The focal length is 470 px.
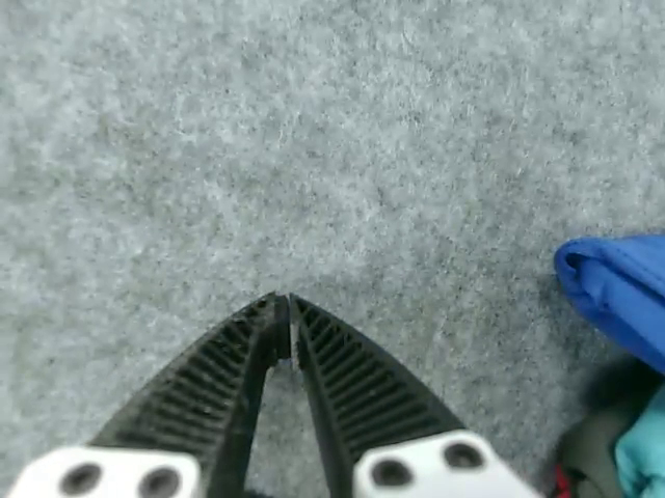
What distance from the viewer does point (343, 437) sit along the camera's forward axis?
0.278ft

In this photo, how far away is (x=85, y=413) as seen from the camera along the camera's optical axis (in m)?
0.13

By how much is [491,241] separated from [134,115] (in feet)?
0.39

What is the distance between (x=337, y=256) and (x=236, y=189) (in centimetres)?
3.7

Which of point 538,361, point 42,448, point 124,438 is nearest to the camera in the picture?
point 124,438

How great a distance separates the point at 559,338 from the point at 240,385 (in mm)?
114

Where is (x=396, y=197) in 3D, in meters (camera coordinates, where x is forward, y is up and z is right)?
(0.150, 0.014, 0.022)

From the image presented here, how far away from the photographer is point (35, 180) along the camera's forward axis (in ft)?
0.43

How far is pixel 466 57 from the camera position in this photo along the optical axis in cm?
15.6

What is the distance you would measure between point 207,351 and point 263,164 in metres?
0.06

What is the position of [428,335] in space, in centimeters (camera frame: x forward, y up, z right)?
(15.0, -3.0, 3.3)

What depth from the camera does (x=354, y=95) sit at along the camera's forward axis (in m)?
0.15

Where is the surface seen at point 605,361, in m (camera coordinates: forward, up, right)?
(0.161, -0.041, 0.095)

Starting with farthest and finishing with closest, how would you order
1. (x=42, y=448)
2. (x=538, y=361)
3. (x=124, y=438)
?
(x=538, y=361)
(x=42, y=448)
(x=124, y=438)

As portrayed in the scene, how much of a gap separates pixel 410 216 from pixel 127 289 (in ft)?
0.29

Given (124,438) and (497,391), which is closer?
(124,438)

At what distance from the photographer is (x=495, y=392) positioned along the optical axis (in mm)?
153

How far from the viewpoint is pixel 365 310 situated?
0.15 meters

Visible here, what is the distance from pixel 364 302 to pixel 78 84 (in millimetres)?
105

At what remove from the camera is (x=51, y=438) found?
5.16 inches

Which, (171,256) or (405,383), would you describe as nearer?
(405,383)

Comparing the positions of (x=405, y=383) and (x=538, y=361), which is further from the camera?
(x=538, y=361)

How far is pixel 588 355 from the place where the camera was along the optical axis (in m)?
0.16
